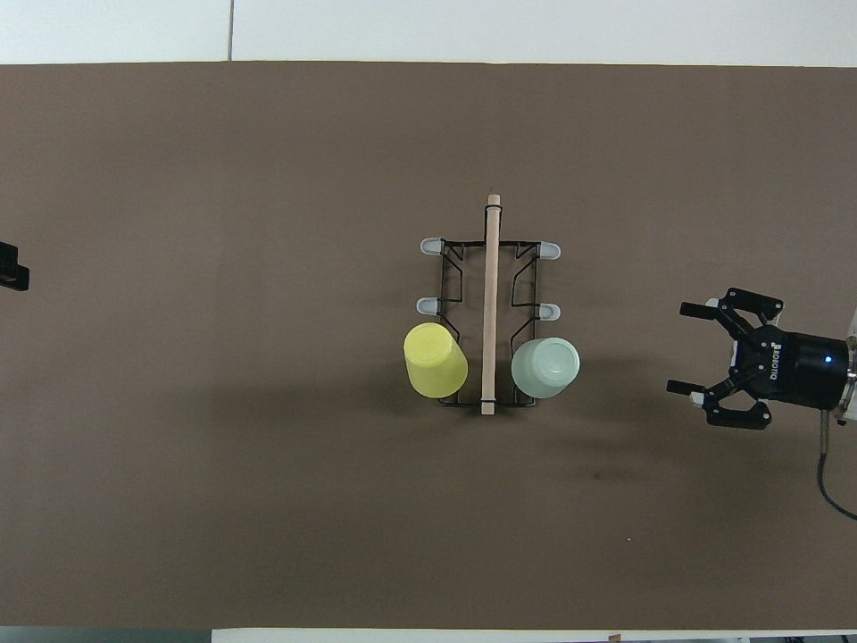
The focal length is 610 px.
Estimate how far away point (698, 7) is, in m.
0.912
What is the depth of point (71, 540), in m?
0.816
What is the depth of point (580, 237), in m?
0.874
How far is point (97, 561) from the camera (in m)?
0.814
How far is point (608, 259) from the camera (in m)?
0.873
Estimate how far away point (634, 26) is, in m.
0.912
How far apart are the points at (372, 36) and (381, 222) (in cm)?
28.5
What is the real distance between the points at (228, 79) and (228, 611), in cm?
74.2
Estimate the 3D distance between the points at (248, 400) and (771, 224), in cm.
77.8
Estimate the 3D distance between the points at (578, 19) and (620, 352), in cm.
50.1
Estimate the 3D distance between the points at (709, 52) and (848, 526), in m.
0.700
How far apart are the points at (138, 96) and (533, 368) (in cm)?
70.6
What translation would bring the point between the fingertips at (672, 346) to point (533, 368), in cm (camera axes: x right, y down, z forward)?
-15.0, 2.6, 3.1
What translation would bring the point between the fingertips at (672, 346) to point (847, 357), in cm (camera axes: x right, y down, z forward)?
15.1, 0.8, -6.9
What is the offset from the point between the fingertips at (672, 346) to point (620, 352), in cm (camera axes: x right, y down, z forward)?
-1.6, 1.5, 18.0
